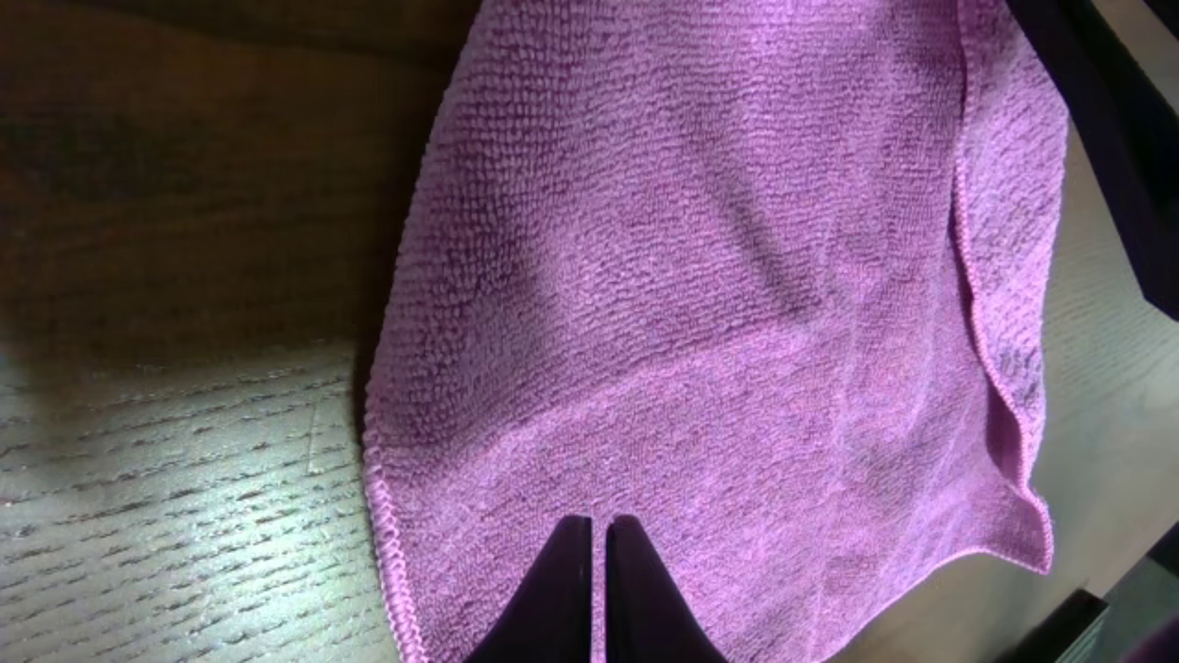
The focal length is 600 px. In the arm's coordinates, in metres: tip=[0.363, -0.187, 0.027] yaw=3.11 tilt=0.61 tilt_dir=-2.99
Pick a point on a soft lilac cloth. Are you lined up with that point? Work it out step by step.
Soft lilac cloth: at (710, 341)
Going straight down, the gripper lands at: (498, 453)
Error right in the image ≈ 0.056 m
Error up in the image ≈ 0.013 m
Image right, in the arm's axes = (cos(yaw), sin(yaw)) = (cos(3.11), sin(3.11)) = (-1.000, 0.032)
Image up, in the arm's axes = (-sin(yaw), cos(yaw)) = (-0.032, -1.000)
Move = error right · image right + error up · image up = 0.056 · (-1.000, 0.032) + 0.013 · (-0.032, -1.000) = (-0.056, -0.011) m
New position = tip + move = (0.363, -0.187) + (-0.056, -0.011) = (0.307, -0.198) m
Length of the move = √((-0.056)² + (-0.011)²) = 0.057 m
Lined up (within 0.02 m)? 0.057 ≥ 0.02, so no
